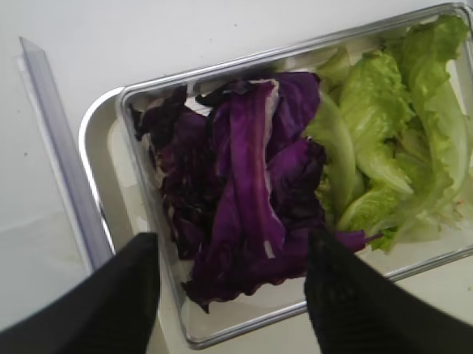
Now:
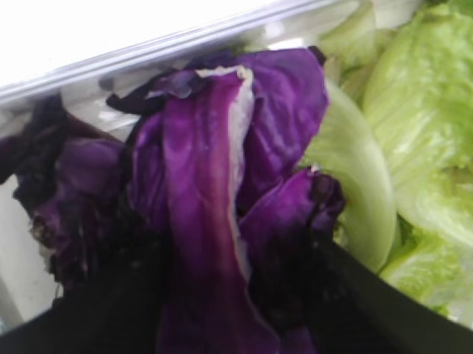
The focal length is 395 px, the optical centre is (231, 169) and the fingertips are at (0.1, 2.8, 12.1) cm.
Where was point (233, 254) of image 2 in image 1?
[263, 176]
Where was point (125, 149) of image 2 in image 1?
[208, 120]
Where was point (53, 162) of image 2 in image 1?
[173, 123]
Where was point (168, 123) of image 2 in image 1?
[233, 106]
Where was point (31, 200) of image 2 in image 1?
[158, 144]
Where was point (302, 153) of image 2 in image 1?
[304, 128]
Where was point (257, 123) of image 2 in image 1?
[280, 110]
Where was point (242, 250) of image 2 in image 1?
[267, 176]
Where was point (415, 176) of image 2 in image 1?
[367, 144]
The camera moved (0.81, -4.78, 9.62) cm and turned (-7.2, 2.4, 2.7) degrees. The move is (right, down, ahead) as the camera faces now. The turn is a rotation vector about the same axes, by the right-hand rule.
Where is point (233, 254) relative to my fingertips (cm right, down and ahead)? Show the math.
Same point in image 1: (263, 176)
Lens distortion: small
With the camera's turn undone = (263, 176) rotated by (7.2, -2.4, -2.7) degrees = (246, 125)
Disparity in y = 125 − 254 = -129 px
Pixels from centre = 125 − 169 = -44 px
Depth = (focal length × move down − pixels from centre × move ahead) ÷ disparity = (395 × (-4.78) − (-44) × 9.62) ÷ (-129) = (-1888.1 − (-423.28)) ÷ (-129) = -1464.82 ÷ (-129) = 11.4 cm
Right of the camera = (x − centre x) × depth ÷ focal length = (233 − 231) × 11.4 ÷ 395 = 0.1 cm
Down from the camera = (y − centre y) × depth ÷ focal length = (254 − 169) × 11.4 ÷ 395 = 2.5 cm
Offset = (right, down, depth) − fingertips = (0.1, 2.5, 11.4) − (0.1, 2.8, 12.1) = (0.0, -0.3, -0.7) cm
Would closing now pinch that exact spot? yes
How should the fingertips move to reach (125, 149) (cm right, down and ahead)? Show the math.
Same point in image 1: (208, 120)
Lens distortion: small
With the camera's turn undone = (208, 120) rotated by (7.2, -2.4, -2.7) degrees = (187, 70)
Disparity in y = 70 − 149 = -79 px
Pixels from centre = 70 − 169 = -99 px
Depth = (focal length × move down − pixels from centre × move ahead) ÷ disparity = (395 × (-4.78) − (-99) × 9.62) ÷ (-79) = (-1888.1 − (-952.38)) ÷ (-79) = -935.72 ÷ (-79) = 11.8 cm
Right of the camera = (x − centre x) × depth ÷ focal length = (125 − 231) × 11.8 ÷ 395 = -3.2 cm
Down from the camera = (y − centre y) × depth ÷ focal length = (149 − 169) × 11.8 ÷ 395 = -0.6 cm
Offset = (right, down, depth) − fingertips = (-3.2, -0.6, 11.8) − (0.1, 2.8, 12.1) = (-3.3, -3.4, -0.3) cm
Would closing now pinch that exact spot? no
